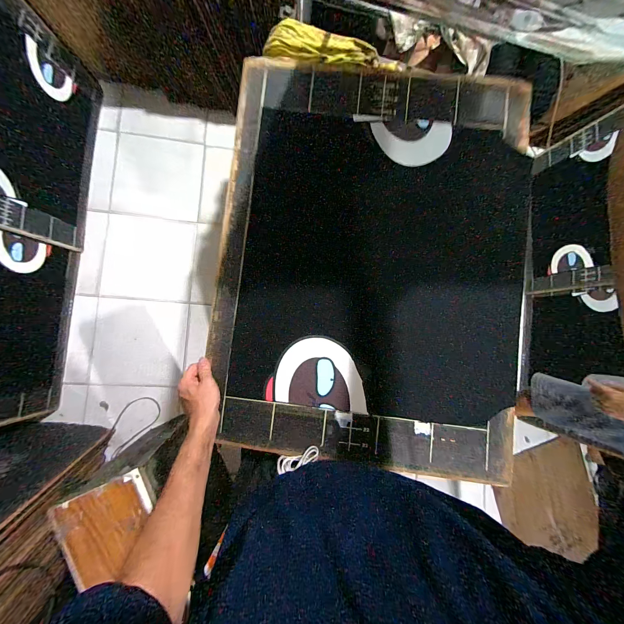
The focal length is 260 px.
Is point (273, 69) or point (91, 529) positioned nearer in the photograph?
point (273, 69)

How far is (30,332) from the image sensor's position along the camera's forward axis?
110.8 cm

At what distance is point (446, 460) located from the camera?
1.600 feet

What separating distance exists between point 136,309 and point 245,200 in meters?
1.01

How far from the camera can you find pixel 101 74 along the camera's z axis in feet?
3.86

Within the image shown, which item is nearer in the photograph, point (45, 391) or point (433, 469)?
point (433, 469)

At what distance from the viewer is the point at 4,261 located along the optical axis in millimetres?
963

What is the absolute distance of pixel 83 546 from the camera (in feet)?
2.16

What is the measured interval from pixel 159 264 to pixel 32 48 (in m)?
0.85

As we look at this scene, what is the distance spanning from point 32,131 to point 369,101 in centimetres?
133.5

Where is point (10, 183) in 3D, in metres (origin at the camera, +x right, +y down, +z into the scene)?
(-1.096, -0.466, 0.961)

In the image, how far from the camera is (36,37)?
0.98 metres

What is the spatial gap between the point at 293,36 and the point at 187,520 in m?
1.01

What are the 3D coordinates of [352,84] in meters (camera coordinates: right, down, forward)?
(0.085, -0.474, 0.550)

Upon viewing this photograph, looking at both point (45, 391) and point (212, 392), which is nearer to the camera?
point (212, 392)

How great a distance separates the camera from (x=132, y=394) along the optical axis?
125.5 centimetres

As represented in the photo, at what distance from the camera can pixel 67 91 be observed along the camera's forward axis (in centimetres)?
111.9

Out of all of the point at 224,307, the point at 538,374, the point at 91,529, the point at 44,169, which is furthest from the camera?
the point at 44,169

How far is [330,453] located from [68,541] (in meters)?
0.72

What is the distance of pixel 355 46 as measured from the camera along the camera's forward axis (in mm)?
668

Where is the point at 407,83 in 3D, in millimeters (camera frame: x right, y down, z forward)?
(197, -470, 544)

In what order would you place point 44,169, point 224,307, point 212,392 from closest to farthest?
point 212,392, point 224,307, point 44,169

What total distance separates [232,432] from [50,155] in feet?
4.64
